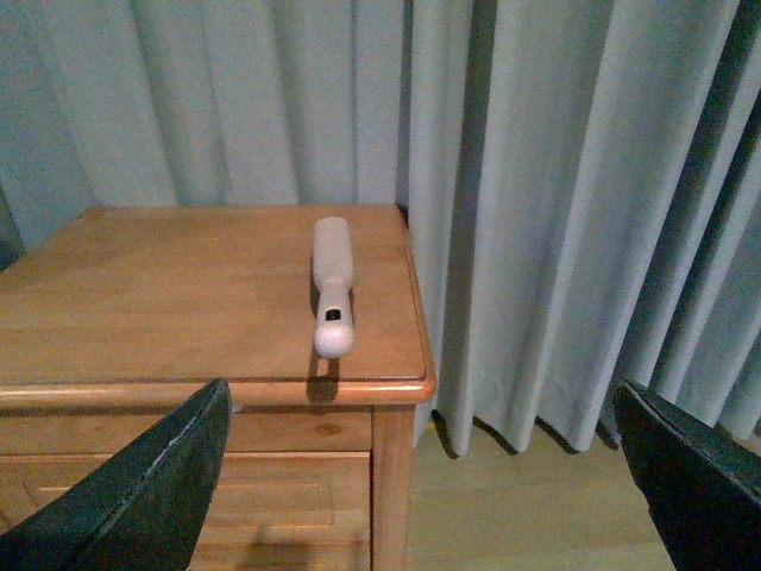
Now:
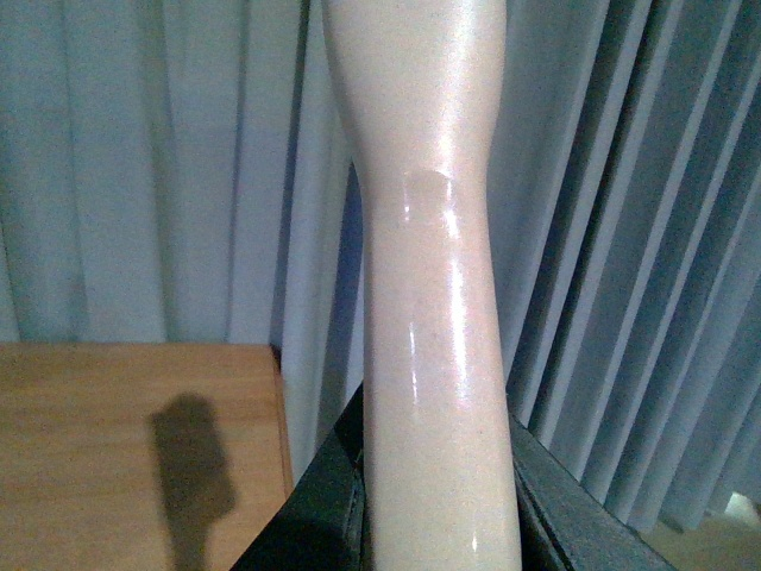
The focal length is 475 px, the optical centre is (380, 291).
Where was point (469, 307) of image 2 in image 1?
out of view
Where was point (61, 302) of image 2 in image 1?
[207, 166]
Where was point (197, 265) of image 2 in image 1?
[323, 121]
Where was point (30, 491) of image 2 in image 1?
[199, 305]
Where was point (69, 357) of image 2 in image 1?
[219, 217]
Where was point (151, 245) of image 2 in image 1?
[279, 100]
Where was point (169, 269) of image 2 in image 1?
[297, 127]
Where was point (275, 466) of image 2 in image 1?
[406, 295]
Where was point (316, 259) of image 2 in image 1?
[440, 99]
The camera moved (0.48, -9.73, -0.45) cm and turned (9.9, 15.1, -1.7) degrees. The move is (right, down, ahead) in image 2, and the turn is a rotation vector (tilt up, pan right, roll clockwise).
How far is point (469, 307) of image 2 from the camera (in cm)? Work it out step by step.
Same point in image 1: out of view, so can't triangulate
Depth ≈ 7.5 cm
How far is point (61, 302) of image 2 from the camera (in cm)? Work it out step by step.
Same point in image 1: (207, 166)
Lens distortion: small
Corrected for the turn = (207, 166) rotated by (-9.9, -15.1, 1.7) degrees = (58, 232)
Disparity in y = 232 − 302 = -70 px
Pixels from centre = 232 − 291 = -59 px
Depth = (focal length × move down − pixels from centre × move ahead) / disparity = (475 × (-9.73) − (-59) × (-0.45)) / (-70) = (-4621.75 − 26.55) / (-70) = -4648.3 / (-70) = 66.4 cm
